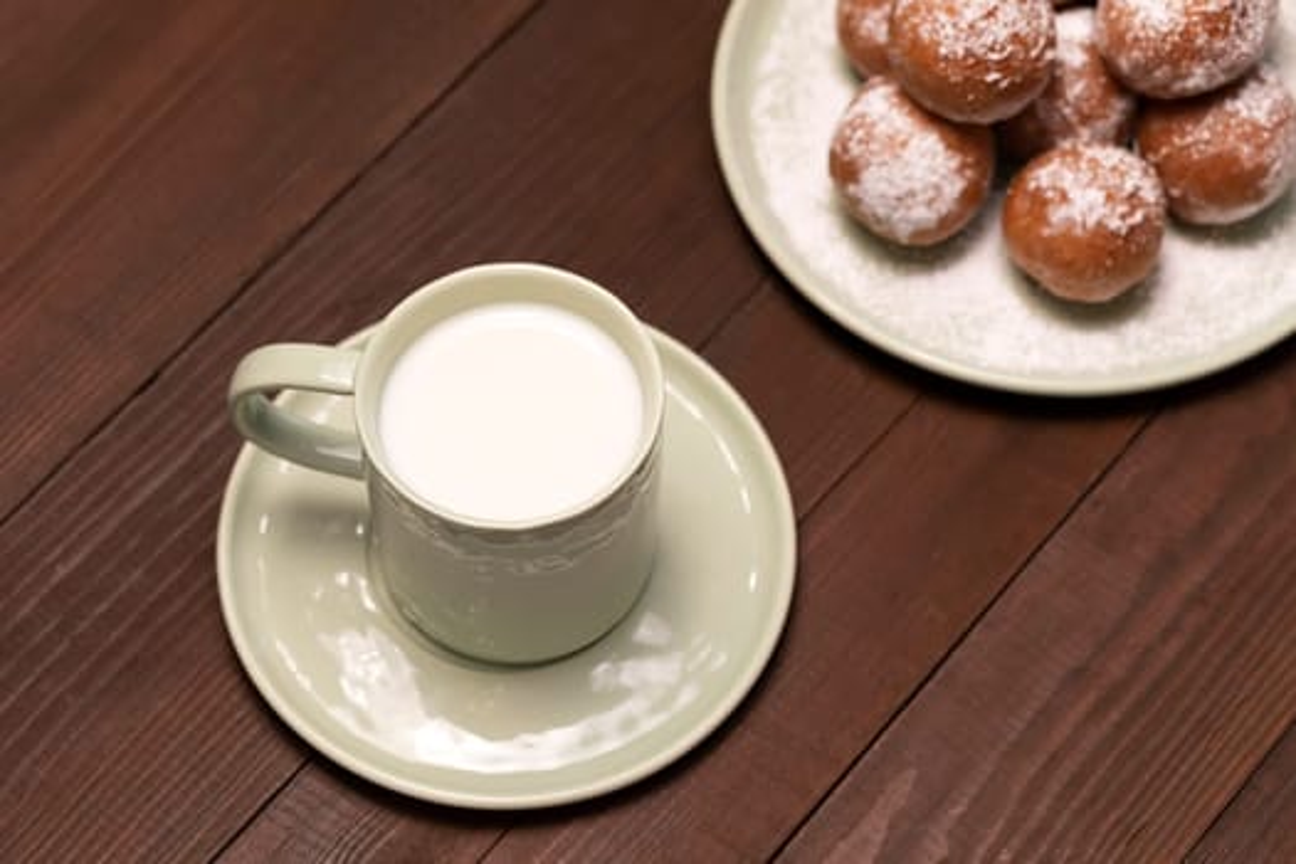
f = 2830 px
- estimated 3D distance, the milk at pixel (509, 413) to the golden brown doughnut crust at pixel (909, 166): 0.17 m
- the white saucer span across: 0.15 m
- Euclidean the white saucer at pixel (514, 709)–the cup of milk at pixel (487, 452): 0.10 m
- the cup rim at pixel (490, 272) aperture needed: 0.08 m
